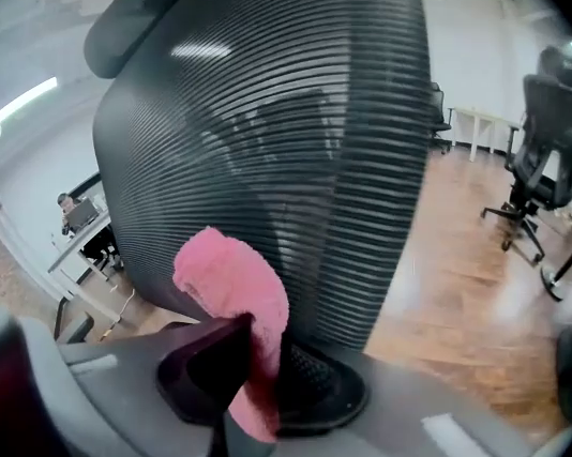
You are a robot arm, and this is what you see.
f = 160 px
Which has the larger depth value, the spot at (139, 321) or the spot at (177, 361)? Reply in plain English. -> Between the spot at (177, 361) and the spot at (139, 321), the one that lies farther from the camera is the spot at (139, 321).
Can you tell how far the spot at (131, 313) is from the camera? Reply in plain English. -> From the lens, the spot at (131, 313) is about 36.3 inches away.
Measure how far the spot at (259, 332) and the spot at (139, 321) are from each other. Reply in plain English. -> A straight line from the spot at (259, 332) to the spot at (139, 321) would be 59.6 inches long.
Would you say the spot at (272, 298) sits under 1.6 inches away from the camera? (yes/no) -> No.
